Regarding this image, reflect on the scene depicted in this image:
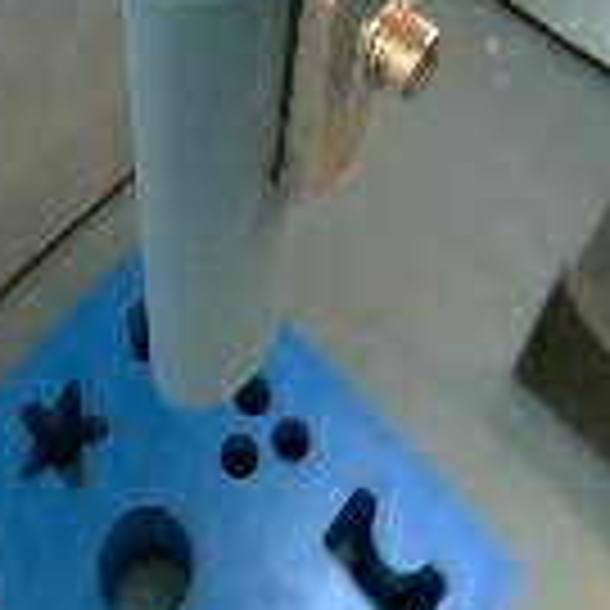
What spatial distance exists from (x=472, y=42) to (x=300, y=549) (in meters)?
0.376

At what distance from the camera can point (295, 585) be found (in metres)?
0.325

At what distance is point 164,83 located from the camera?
0.389 feet

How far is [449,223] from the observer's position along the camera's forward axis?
497 mm

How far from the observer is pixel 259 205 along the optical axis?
0.143 m

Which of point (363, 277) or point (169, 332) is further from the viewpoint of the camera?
point (363, 277)

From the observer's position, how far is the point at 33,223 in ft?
1.434

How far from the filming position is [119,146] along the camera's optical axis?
18.61 inches

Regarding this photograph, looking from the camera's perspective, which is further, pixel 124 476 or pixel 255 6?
pixel 124 476

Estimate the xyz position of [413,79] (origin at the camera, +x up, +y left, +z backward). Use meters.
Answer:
(0.028, -0.018, -0.120)

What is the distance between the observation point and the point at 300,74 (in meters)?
0.123

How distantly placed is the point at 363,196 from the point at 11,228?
23.8 centimetres

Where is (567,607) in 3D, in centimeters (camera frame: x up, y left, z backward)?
(-11.5, -13.2, -39.0)

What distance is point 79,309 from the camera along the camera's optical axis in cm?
37.6

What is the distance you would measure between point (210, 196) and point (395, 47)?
41 mm

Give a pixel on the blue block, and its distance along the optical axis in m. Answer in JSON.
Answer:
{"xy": [169, 585], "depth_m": 0.362}

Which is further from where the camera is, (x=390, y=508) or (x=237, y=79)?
(x=390, y=508)

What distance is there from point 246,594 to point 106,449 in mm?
86
